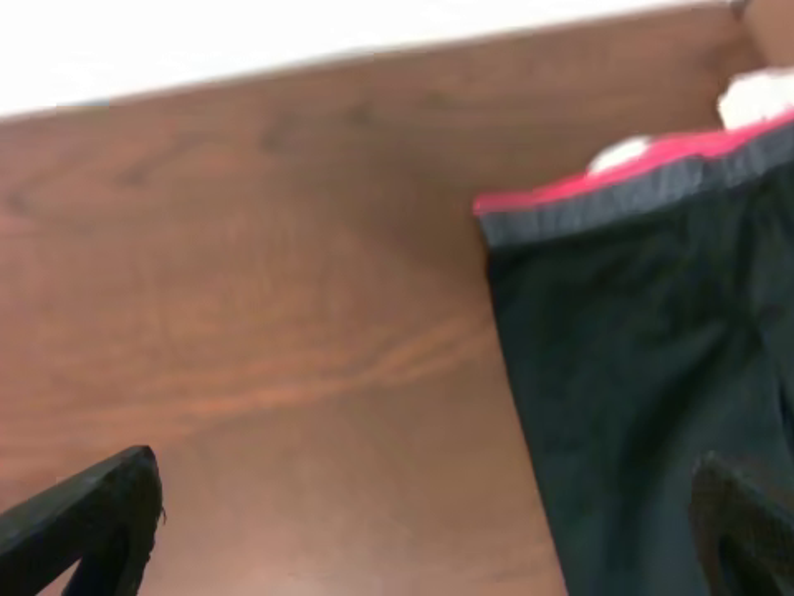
Under 580 mm from my fingertips to the dark cloth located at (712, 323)? (Y/N) Answer: Y
